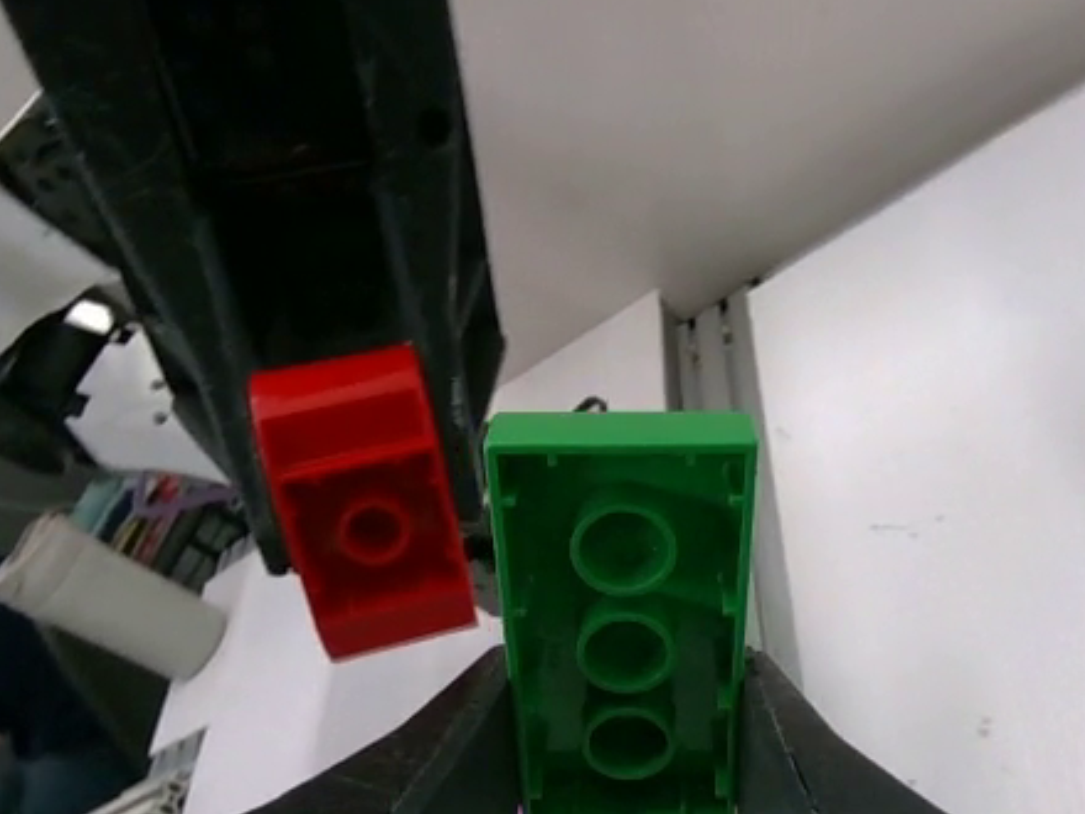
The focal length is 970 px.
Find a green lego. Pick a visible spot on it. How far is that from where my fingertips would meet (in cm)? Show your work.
Where the fingertips would meet: pixel (629, 670), depth ≈ 14.9 cm
Green lego: pixel (622, 509), depth ≈ 11.6 cm
Forward = object depth - fingertip depth = 11.6 - 14.9 = -3.3 cm
Right of the fingertips ≈ 0.0 cm
Down from the fingertips ≈ -2.3 cm
Total distance = √(forward² + right² + down²) = √((-3.3)² + 0.0² + (-2.3)²) = 4.0 cm
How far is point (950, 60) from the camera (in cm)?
64.4
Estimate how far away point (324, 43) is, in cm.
20.6
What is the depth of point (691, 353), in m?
0.724
